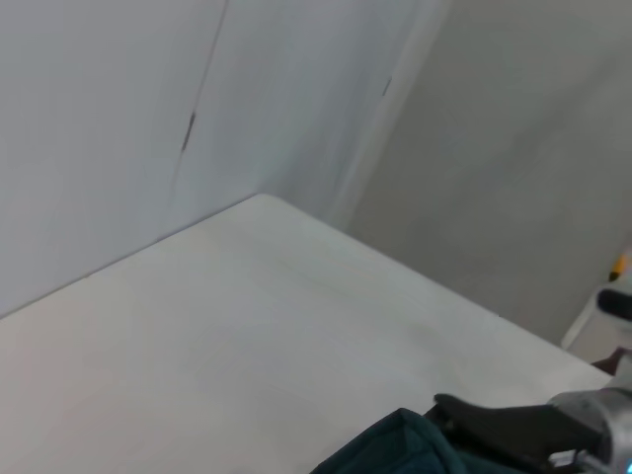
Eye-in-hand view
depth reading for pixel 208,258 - 63.8 cm
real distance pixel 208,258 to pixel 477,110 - 99.3 cm
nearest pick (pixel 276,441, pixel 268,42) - Pixel 276,441
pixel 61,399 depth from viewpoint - 41.0 cm
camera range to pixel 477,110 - 143.0 cm
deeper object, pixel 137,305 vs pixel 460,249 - Pixel 460,249
